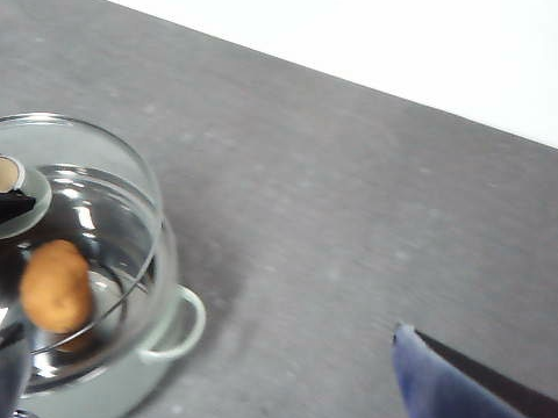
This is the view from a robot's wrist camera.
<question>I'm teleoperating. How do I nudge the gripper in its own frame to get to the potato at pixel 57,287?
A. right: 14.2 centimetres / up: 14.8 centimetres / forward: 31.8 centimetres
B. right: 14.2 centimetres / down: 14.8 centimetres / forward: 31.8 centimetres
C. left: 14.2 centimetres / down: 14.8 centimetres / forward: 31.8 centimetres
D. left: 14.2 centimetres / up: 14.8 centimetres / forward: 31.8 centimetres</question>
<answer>C</answer>
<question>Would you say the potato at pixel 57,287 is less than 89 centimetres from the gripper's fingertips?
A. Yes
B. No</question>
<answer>A</answer>
